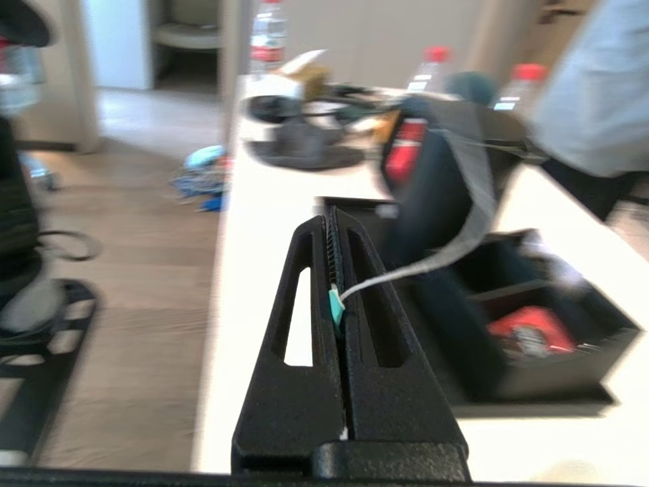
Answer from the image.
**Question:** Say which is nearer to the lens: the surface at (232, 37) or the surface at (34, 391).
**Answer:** The surface at (34, 391)

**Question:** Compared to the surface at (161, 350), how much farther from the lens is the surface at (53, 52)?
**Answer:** 0.71 m

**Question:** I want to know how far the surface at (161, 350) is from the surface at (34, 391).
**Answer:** 1.10 m

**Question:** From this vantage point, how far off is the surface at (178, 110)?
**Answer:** 3.27 m

